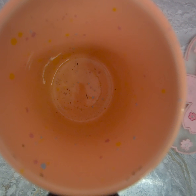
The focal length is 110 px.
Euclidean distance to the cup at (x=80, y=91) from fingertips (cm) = 6
